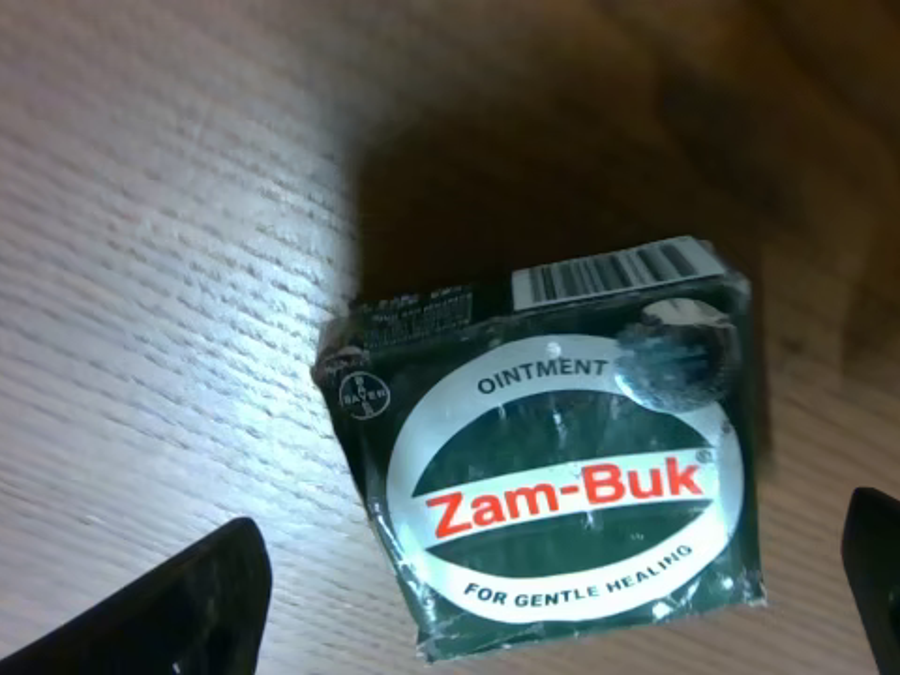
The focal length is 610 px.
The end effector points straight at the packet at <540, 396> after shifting 0.1 cm right and 2.7 cm up.
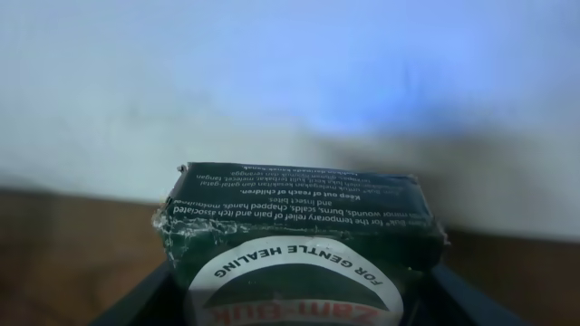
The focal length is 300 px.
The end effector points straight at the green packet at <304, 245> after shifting 0.4 cm right and 2.8 cm up.
